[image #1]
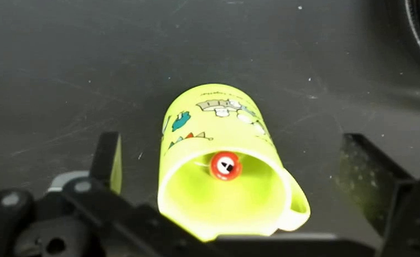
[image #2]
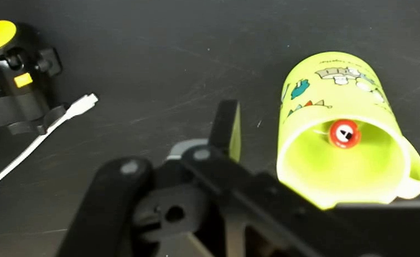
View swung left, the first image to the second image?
yes
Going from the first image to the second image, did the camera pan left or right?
left
